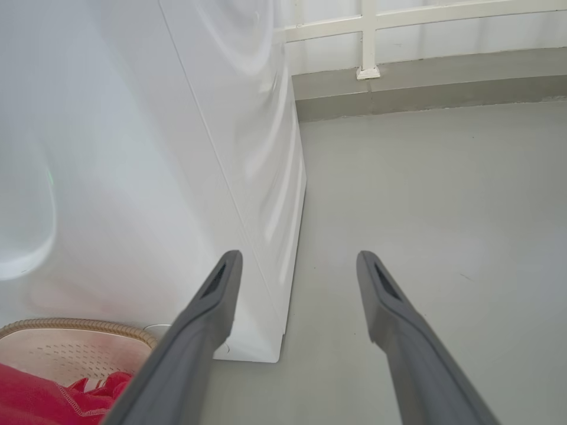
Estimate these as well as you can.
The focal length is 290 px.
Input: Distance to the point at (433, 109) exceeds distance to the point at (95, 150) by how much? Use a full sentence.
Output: The depth gap between the point at (95, 150) and the farther point at (433, 109) is 0.663 metres.
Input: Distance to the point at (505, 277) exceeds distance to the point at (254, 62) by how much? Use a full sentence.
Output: The depth gap between the point at (254, 62) and the farther point at (505, 277) is 0.120 metres.
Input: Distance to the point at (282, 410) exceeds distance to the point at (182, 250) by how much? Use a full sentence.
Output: The depth gap between the point at (182, 250) and the farther point at (282, 410) is 0.143 metres.
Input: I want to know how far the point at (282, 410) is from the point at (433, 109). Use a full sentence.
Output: The segment joining the point at (282, 410) and the point at (433, 109) has a length of 0.846 metres.
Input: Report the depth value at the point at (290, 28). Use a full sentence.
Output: The range from the camera to the point at (290, 28) is 0.842 metres.
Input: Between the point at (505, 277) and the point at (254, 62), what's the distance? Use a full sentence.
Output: The Euclidean distance from the point at (505, 277) to the point at (254, 62) measures 0.475 metres.
